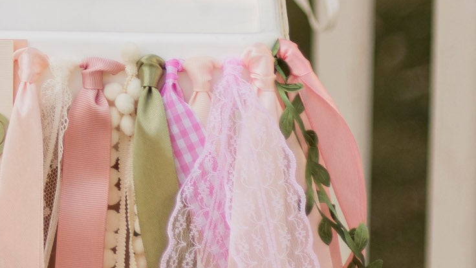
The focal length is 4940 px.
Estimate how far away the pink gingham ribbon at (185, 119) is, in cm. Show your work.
Edge pixels: (167, 61), (188, 174)
True size ≈ 7.3 cm
Apparent size = √((188 - 167)² + (174 - 61)²) = 115 px
Distance from the camera = focal length · true size / apparent size = 4940 · 7.3 / 115 = 313.6 cm
